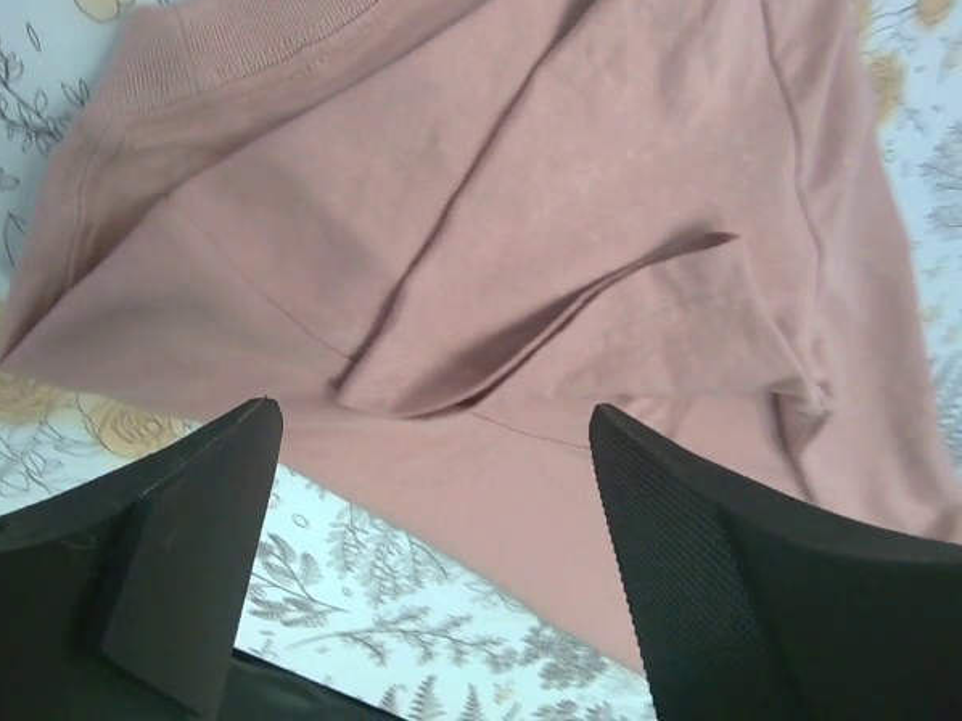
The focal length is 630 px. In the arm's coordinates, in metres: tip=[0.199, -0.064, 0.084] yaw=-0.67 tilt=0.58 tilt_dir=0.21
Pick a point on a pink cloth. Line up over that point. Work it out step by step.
Pink cloth: at (441, 198)
Spot straight below the gripper: (348, 307)
Offset right in the image: about 0.034 m
Offset up in the image: about 0.033 m
Image right, in the arm's axes = (cos(yaw), sin(yaw)) = (cos(-0.67), sin(-0.67)) = (0.784, -0.621)
Image up, in the arm's axes = (-sin(yaw), cos(yaw)) = (0.621, 0.784)
Move = offset right * image right + offset up * image up = 0.034 * (0.784, -0.621) + 0.033 * (0.621, 0.784) = (0.047, 0.005) m
New position = tip + move = (0.199, -0.064) + (0.047, 0.005) = (0.246, -0.059) m
Length of the move = sqrt(0.047^2 + 0.005^2) = 0.047 m
Lined up to begin with (within 0.02 m)? 0.047 >= 0.02, so no
